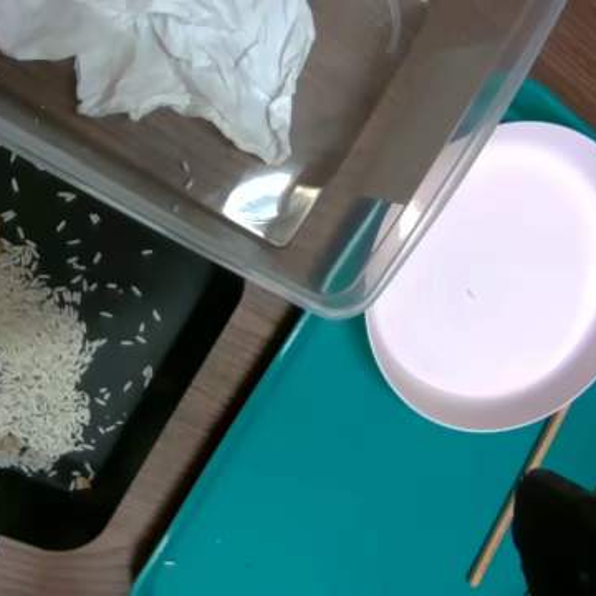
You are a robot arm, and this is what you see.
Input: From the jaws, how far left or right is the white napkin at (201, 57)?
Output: 2.8 centimetres left
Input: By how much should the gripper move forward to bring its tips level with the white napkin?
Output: 21.7 centimetres
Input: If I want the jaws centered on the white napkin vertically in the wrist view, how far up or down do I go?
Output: 6.4 centimetres up
